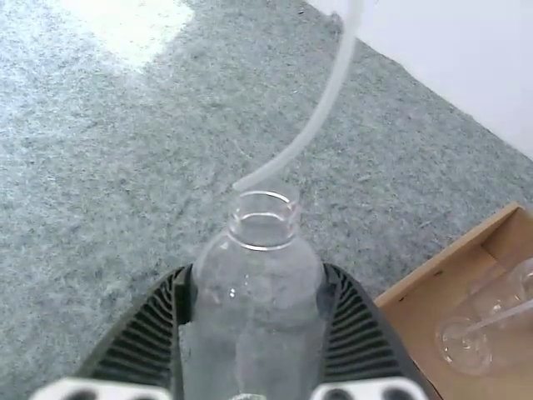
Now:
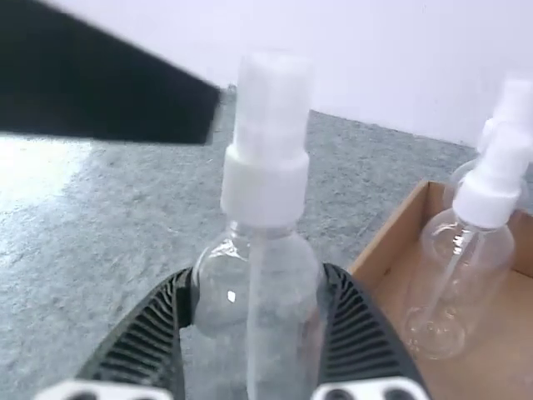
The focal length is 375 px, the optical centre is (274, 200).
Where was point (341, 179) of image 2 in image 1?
[418, 162]
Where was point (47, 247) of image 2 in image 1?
[121, 124]
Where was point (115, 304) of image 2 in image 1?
[178, 207]
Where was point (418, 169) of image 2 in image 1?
[497, 181]
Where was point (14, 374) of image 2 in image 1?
[72, 239]
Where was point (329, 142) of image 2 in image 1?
[418, 117]
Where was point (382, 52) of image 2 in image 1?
[514, 43]
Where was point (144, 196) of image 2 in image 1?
[223, 105]
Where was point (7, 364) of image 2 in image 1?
[66, 227]
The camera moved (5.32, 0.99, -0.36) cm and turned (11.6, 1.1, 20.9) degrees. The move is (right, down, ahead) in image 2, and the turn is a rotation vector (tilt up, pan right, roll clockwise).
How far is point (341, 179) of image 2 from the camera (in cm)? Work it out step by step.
In image 1: (418, 162)
Lens distortion: small
Corrected for the turn = (418, 162) rotated by (-11.6, -1.1, -20.9) degrees = (399, 190)
Shift in x = 399 - 341 = 58 px
Pixels from centre = 399 - 274 = 125 px
Depth = (focal length * move right - pixels from centre * move ahead) / shift = (375 * 5.32 - 125 * (-0.36)) / 58 = (1995 - (-45)) / 58 = 2040 / 58 = 35.2 cm
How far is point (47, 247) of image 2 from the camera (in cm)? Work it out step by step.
In image 1: (121, 124)
Lens distortion: small
Corrected for the turn = (121, 124) rotated by (-11.6, -1.1, -20.9) degrees = (110, 260)
Shift in x = 110 - 47 = 63 px
Pixels from centre = 110 - 274 = -164 px
Depth = (focal length * move right - pixels from centre * move ahead) / shift = (375 * 5.32 - (-164) * (-0.36)) / 63 = (1995 - 59.04) / 63 = 1935.96 / 63 = 30.7 cm
